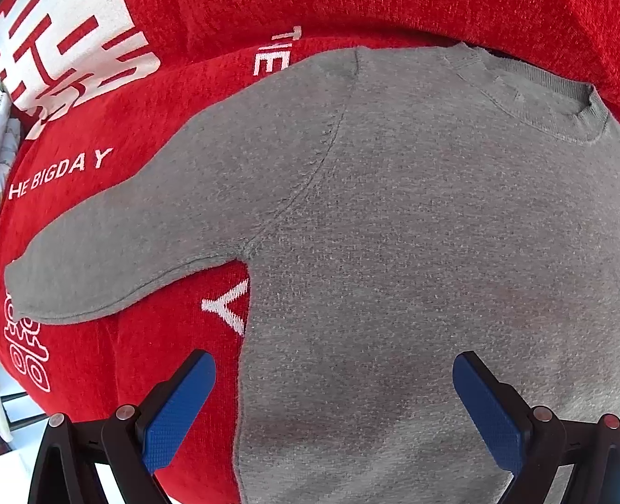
Query: how far away is the surface at (380, 81) from the camera in this shot
Tell me briefly.
Result: 0.156m or so.
Query: what depth is the surface at (264, 498) at
Tell me briefly.
Result: 0.110m, roughly.
Query: How far does the camera sit from the surface at (147, 308)? Tell me briefly.
Result: 0.151m or so.
Query: Let me know the depth of the surface at (305, 212). Tell me briefly.
Result: About 0.137m.
Query: Depth check: which is nearer the camera, the surface at (347, 471) or the surface at (501, 146)? Tell me briefly.
Result: Should be the surface at (347, 471).
Query: Estimate the distance between the camera and the surface at (560, 357). Tell me briefly.
Result: Estimated at 0.103m.
Query: If you stretched a string from the surface at (501, 146) straight to the surface at (305, 212), how long would it be? Answer in a sentence.
Result: The distance is about 0.123m.
